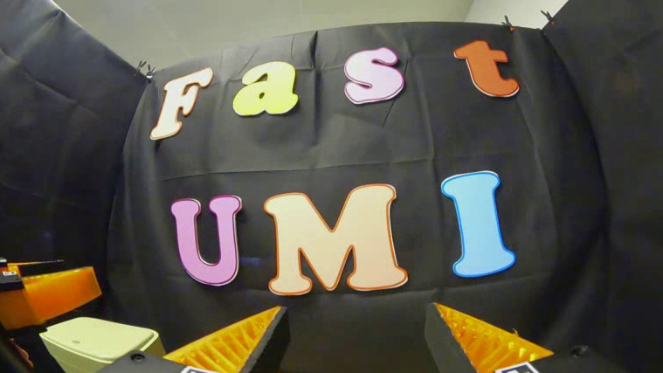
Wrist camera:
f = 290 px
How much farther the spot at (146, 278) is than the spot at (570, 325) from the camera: 11 inches.
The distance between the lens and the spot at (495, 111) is 29 inches.
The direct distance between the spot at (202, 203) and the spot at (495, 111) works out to 38 inches.
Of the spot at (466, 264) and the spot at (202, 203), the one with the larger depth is the spot at (202, 203).
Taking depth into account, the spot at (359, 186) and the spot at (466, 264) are 14 inches apart.
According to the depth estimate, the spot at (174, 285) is 29 inches from the camera.
